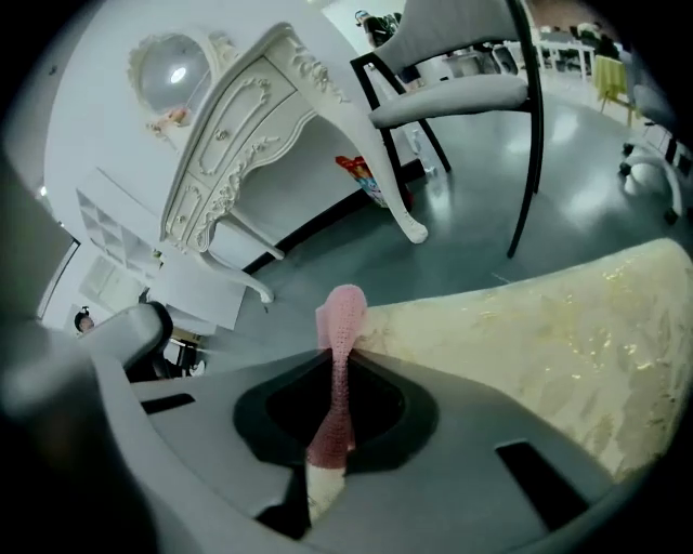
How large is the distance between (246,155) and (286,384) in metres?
0.512

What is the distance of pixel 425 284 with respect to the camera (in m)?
0.508

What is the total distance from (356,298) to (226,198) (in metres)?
0.584

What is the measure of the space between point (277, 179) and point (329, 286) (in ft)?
2.165

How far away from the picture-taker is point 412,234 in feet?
1.843

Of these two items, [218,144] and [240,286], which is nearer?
[218,144]

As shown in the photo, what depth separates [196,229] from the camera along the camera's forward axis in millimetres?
531

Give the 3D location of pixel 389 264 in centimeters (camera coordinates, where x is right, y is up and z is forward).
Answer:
(18.5, 2.5, 63.2)

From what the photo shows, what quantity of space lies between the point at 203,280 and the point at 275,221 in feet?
2.740

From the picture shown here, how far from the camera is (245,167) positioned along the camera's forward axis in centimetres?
37.2

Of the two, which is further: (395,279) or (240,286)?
(240,286)

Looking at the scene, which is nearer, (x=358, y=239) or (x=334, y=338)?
(x=334, y=338)

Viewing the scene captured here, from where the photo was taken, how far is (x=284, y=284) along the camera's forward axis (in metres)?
1.037

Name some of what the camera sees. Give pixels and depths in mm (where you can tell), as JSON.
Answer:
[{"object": "cushioned seat", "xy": [541, 347]}, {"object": "pink cloth", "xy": [342, 322], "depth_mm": 104}]

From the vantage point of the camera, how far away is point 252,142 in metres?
0.314

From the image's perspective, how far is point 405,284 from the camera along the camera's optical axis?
1.805 ft

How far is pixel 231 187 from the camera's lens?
1.388 feet

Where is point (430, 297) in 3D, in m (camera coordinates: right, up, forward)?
(0.278, -0.083, 0.477)
